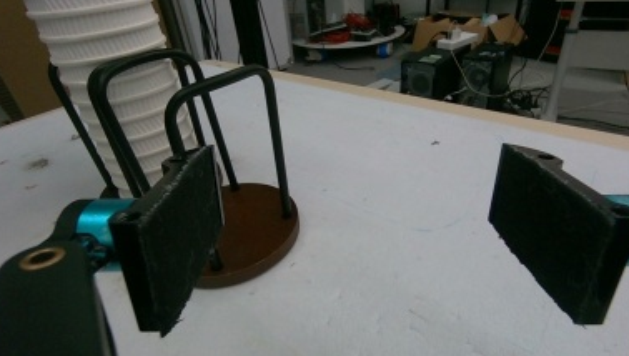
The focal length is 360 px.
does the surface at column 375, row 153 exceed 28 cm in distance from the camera yes
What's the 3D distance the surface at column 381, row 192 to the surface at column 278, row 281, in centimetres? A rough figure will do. 12 cm
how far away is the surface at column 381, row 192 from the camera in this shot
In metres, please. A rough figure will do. 0.30 m
